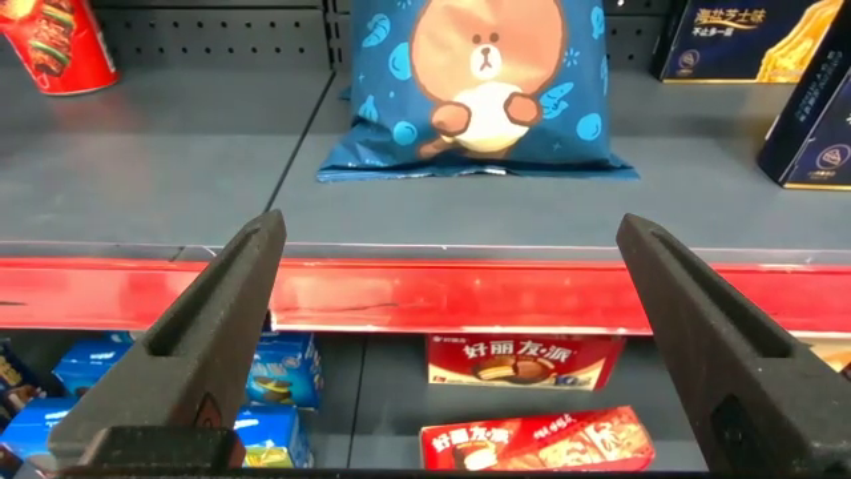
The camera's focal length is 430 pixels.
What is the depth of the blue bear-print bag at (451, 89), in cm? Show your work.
True size ≈ 16.0 cm
Edge pixels: (352, 90), (608, 88)
Apparent size = √((608 − 352)² + (90 − 88)²) = 256 px
Distance = focal length × true size ÷ apparent size = 430 × 16.0 ÷ 256 = 26.9 cm
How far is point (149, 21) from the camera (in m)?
0.42
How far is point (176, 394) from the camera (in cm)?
6.7
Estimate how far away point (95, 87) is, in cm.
39.2
